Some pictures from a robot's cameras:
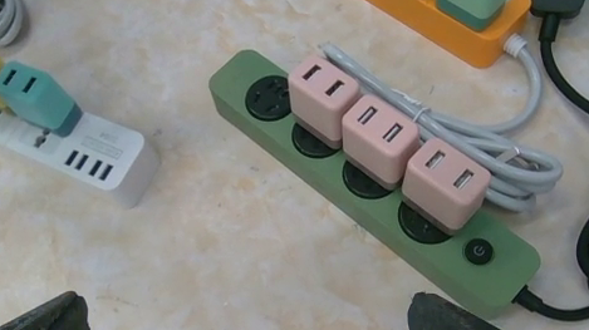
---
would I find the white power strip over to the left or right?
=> left
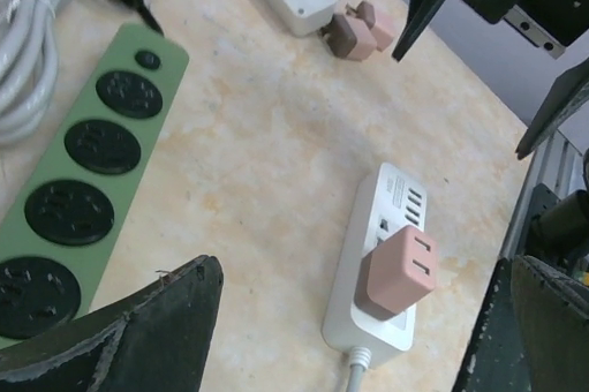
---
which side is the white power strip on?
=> right
